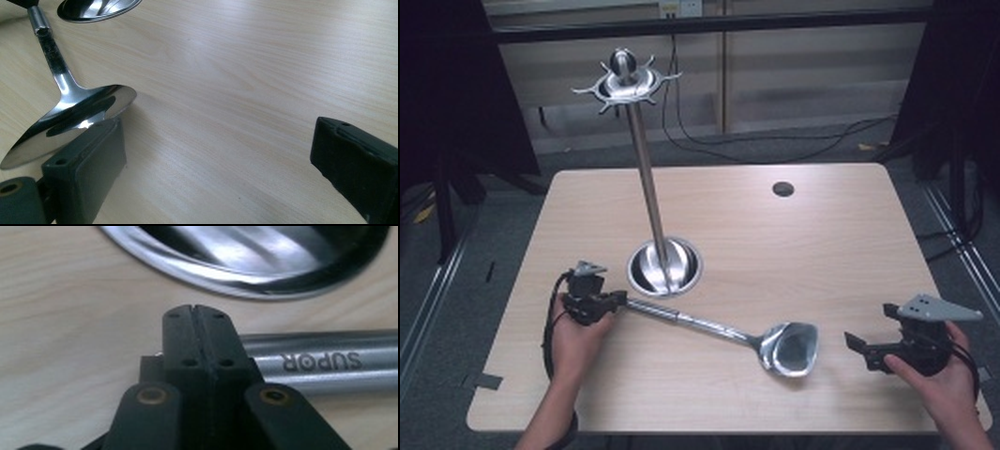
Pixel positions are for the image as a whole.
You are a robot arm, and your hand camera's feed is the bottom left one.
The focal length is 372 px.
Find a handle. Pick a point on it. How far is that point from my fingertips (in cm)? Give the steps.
Where the fingertips would meet: pixel (188, 338), depth ~ 11.4 cm
Handle: pixel (383, 360), depth ~ 11.7 cm
Forward = object depth - fingertip depth = 11.7 - 11.4 = 0.3 cm
Right of the fingertips ~ 6.2 cm
Down from the fingertips ~ 0.7 cm
Straight-line distance = sqrt(forward**2 + right**2 + down**2) = sqrt(0.3**2 + 6.2**2 + 0.7**2) = 6.2 cm
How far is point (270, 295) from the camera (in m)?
0.133
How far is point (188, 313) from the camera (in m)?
0.100
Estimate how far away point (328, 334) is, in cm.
12.2
